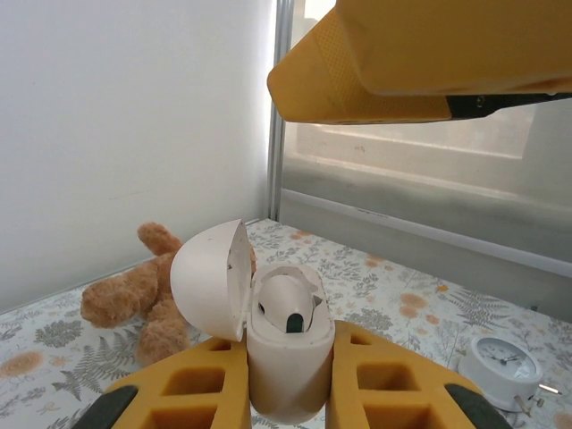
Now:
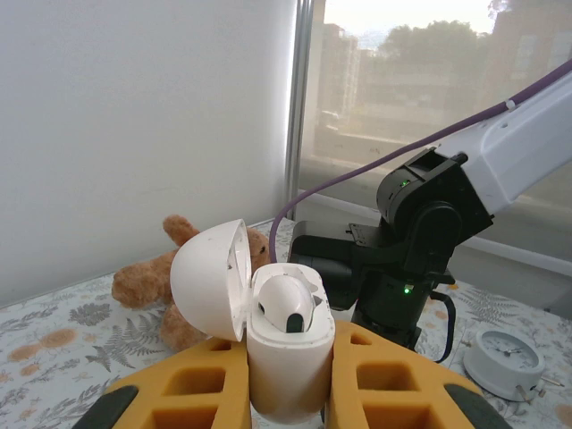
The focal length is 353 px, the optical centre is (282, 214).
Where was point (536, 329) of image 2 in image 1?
[528, 331]
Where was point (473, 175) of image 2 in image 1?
moved
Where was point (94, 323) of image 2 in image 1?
[63, 343]
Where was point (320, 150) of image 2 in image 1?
[303, 148]
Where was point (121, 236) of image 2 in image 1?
[93, 244]
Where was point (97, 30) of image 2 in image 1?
[59, 21]
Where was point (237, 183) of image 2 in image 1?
[217, 184]
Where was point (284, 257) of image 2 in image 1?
[269, 262]
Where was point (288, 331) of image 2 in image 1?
moved
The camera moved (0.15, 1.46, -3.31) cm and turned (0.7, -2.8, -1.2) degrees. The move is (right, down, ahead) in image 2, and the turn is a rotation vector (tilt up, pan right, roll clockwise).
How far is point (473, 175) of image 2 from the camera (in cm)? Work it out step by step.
In image 1: it moved, so can't triangulate
Depth by eye ≈ 24.9 cm
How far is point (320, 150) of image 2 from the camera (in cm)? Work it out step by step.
In image 1: (303, 148)
Lens distortion: small
With the camera's turn undone = (303, 148) rotated by (-0.7, 2.8, 1.2) degrees = (322, 153)
Shift in y = 153 - 150 = 3 px, too small to triangulate
Depth by eye ≈ 99.7 cm
